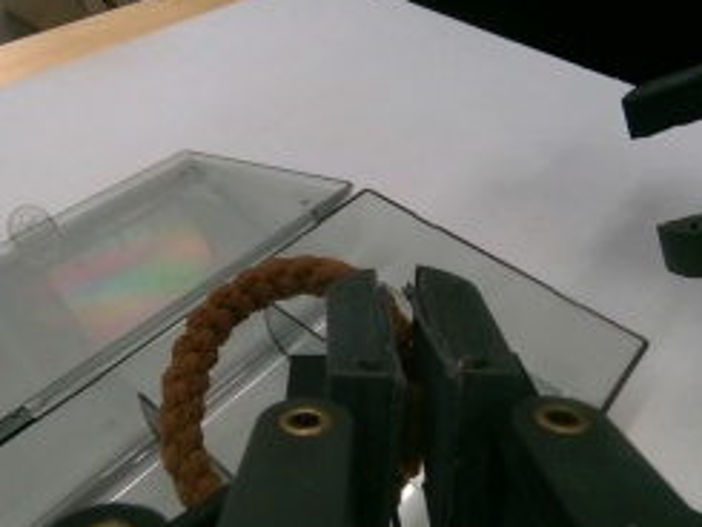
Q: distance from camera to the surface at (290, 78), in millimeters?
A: 415 millimeters.
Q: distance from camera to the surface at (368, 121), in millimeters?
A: 382 millimeters.
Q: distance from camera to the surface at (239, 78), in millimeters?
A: 410 millimeters.
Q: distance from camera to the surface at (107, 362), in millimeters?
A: 185 millimeters.
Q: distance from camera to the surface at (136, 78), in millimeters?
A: 400 millimeters.
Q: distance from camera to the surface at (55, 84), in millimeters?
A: 388 millimeters.
